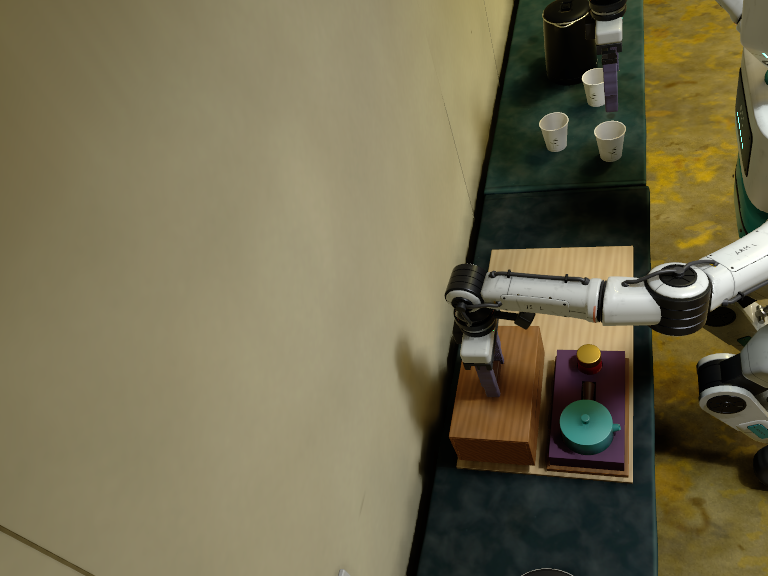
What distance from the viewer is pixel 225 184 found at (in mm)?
741

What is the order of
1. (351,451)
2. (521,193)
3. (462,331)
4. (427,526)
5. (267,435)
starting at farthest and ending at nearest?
1. (521,193)
2. (427,526)
3. (462,331)
4. (351,451)
5. (267,435)

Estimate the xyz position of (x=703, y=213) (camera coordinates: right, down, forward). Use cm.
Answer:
(116.5, -27.2, 248.1)

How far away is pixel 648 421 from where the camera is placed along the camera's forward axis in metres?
1.266

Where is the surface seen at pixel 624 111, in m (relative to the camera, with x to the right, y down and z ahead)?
(0.646, -0.474, 1.826)

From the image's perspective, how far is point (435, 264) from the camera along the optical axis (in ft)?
4.902

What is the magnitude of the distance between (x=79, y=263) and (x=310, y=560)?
0.559m

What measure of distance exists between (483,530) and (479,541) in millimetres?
21

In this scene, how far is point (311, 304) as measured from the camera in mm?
931

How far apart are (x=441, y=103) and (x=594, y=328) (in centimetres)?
60.6

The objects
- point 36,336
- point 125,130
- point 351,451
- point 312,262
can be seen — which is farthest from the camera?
point 351,451

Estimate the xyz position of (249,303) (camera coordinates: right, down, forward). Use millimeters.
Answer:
(-155, 18, 784)

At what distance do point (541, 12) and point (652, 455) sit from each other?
5.209 ft

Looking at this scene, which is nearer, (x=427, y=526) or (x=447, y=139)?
(x=427, y=526)

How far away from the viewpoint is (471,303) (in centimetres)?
103.7

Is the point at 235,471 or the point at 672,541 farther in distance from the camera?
the point at 672,541

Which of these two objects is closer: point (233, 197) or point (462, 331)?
point (233, 197)

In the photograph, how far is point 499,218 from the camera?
170.7cm

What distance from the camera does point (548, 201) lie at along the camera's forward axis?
1.696 metres

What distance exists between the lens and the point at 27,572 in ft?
1.635

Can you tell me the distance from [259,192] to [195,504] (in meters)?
0.355

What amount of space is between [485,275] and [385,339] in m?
0.238

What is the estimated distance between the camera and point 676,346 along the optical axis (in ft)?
7.141
